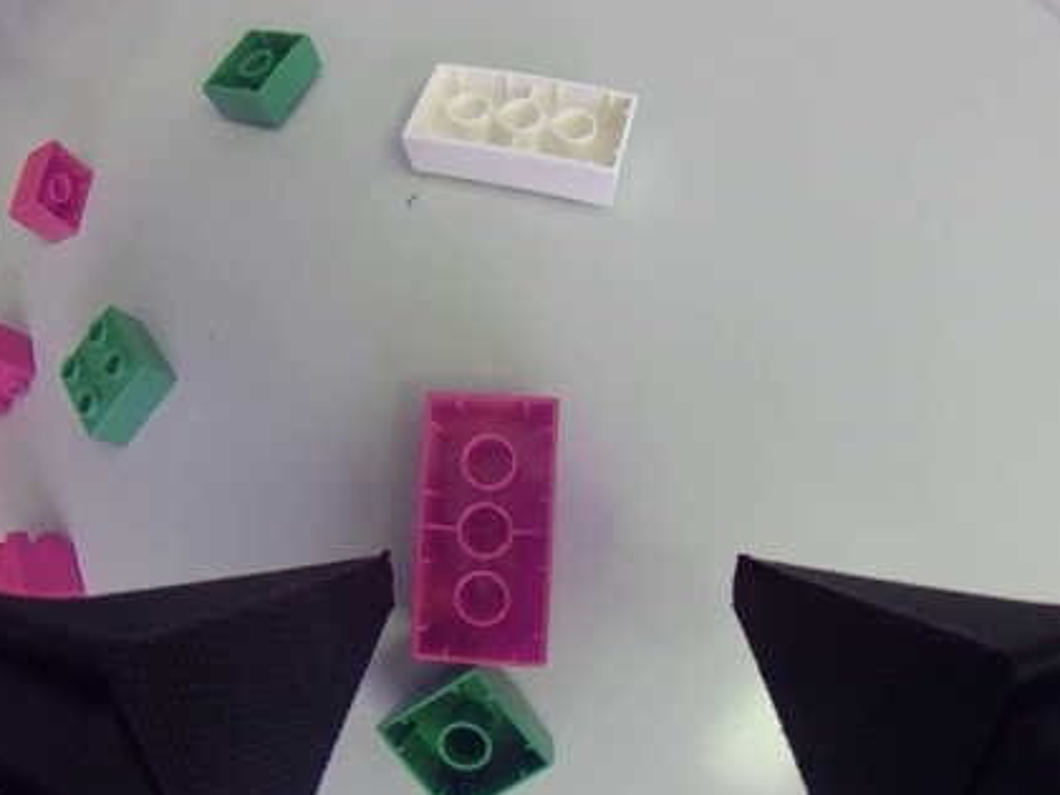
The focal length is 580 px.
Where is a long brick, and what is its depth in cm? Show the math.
Position in the image: (485, 523)
Edges: (478, 665), (489, 395)
Span in the image = sqrt((489 - 478)^2 + (665 - 395)^2) = 270 px
Physical span: about 6.4 cm
Depth = focal length * physical span / span in the image = 580 * 6.4 / 270 = 13.7 cm
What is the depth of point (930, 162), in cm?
17.9
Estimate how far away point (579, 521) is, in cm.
15.2
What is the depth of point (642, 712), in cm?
14.3
